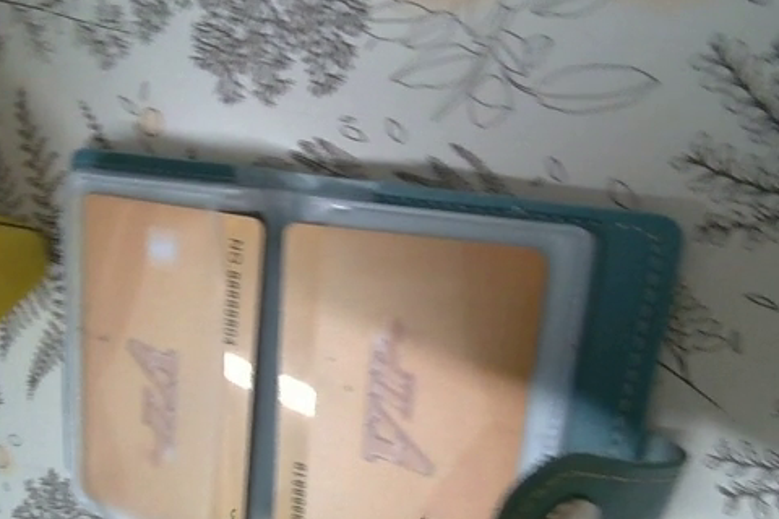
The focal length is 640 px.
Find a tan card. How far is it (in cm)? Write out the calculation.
Location: (408, 331)
Edge pixels: (280, 411), (520, 434)
Size in the image = √((520 - 280)² + (434 - 411)²) = 241 px
Physical size ≈ 5.3 cm
Depth = focal length · physical size / size in the image = 640 · 5.3 / 241 = 14.1 cm
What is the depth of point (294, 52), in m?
0.15
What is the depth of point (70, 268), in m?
0.17
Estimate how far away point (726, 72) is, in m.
0.10
